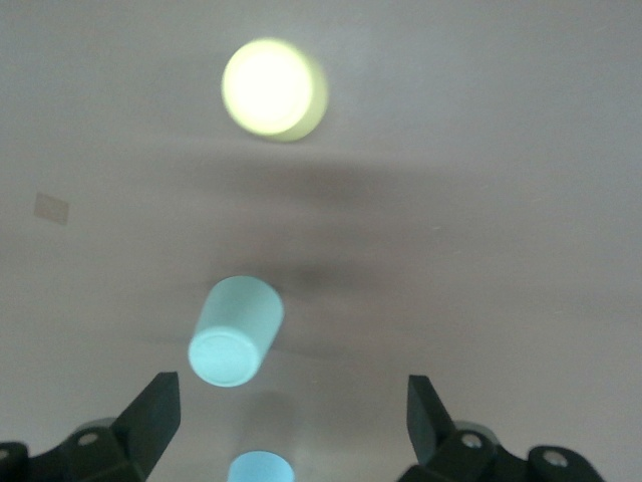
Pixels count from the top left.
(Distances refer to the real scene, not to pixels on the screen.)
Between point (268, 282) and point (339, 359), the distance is 10.9 centimetres.
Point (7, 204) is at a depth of 34.7 centimetres.
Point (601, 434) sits 42.0 centimetres from the camera.
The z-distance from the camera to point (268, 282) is 36.9 centimetres.
